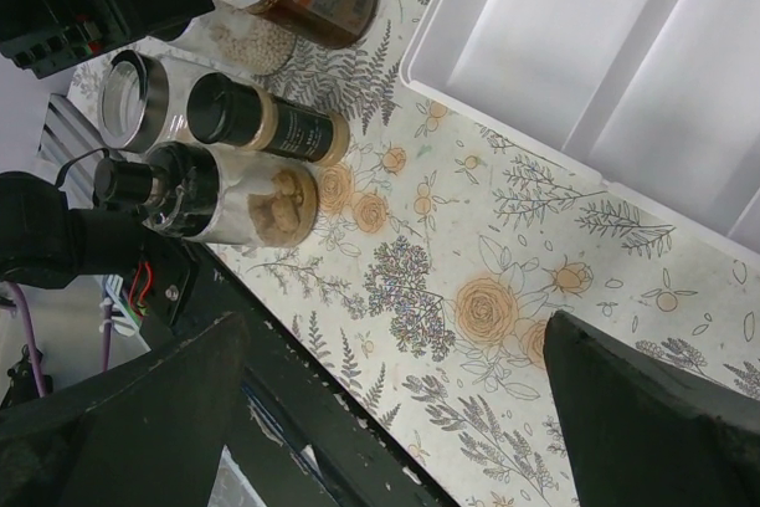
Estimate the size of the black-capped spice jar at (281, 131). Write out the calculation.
Physical span ≈ 10.8 cm
Endpoints: (188, 100), (344, 152)
Span in the image = √((344 − 188)² + (152 − 100)²) = 164 px
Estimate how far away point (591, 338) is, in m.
0.114
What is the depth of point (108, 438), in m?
0.079
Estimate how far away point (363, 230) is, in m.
0.371
